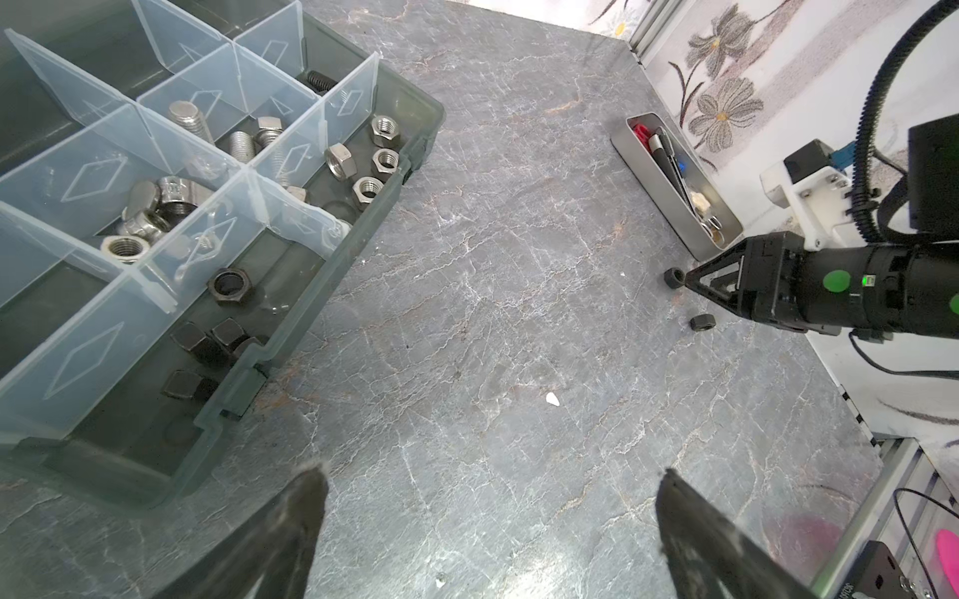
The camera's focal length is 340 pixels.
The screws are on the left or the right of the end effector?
Left.

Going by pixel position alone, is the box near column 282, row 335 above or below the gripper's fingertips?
Above.

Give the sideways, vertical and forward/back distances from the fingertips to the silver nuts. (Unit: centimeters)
11.0 centimeters to the left, then 5.9 centimeters up, then 20.9 centimeters forward.

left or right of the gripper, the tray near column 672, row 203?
Right.

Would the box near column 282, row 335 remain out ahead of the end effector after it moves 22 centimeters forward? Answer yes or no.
No.

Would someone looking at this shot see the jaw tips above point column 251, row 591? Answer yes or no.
Yes.

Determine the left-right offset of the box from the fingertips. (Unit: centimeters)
10.8 centimeters to the left.

